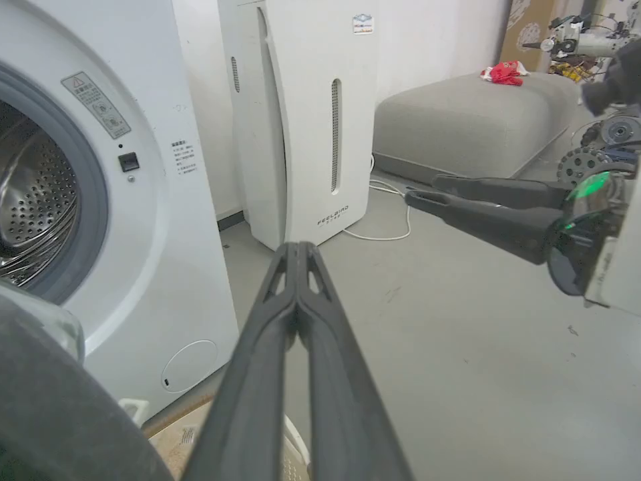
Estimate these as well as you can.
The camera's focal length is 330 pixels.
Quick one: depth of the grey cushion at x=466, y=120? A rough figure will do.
117 cm.

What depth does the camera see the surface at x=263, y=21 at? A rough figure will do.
63 cm.

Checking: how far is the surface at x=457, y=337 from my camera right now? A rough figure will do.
77 cm.

